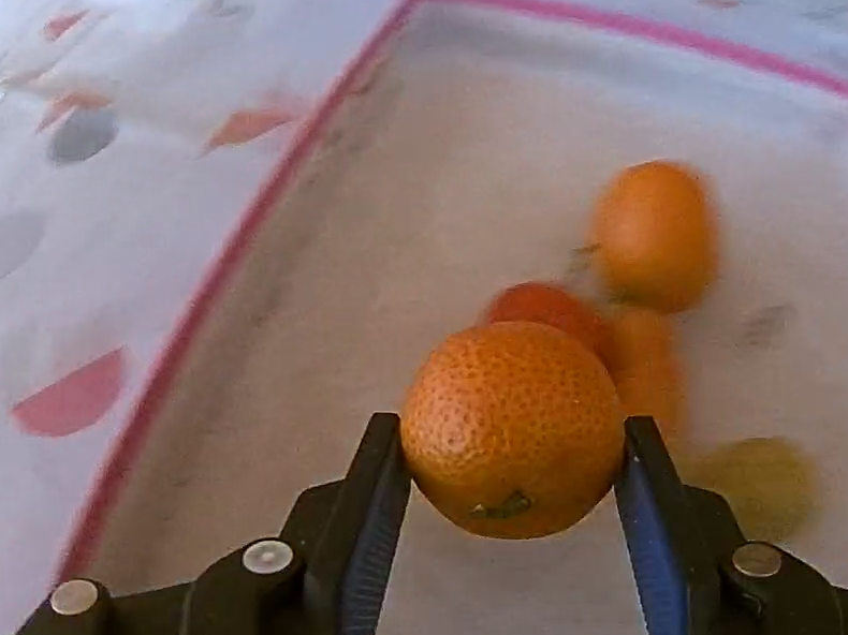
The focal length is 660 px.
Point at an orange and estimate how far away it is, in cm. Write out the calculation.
Position in the image: (512, 417)
Endpoints: (401, 429), (622, 429)
Span in the image = 622 - 401 = 221 px
Physical span ≈ 3.6 cm
Distance = focal length × physical span / span in the image = 660 × 3.6 / 221 = 10.8 cm
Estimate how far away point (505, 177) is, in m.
0.21
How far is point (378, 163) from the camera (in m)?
0.21
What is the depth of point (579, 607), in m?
0.13
